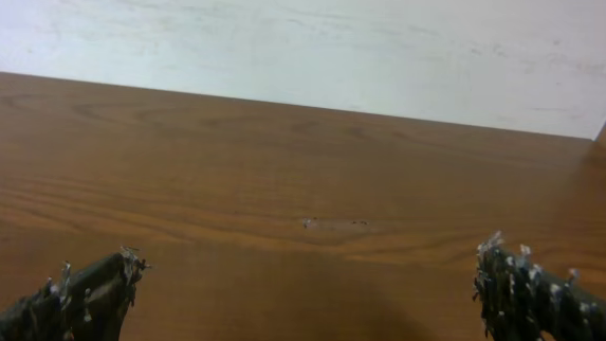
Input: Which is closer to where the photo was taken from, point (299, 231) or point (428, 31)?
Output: point (299, 231)
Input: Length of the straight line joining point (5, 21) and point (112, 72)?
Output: 176 mm
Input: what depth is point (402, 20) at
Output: 539 mm
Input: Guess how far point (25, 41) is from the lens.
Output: 561 mm
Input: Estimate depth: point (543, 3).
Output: 524 mm
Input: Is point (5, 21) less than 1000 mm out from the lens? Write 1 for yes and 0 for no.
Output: 1
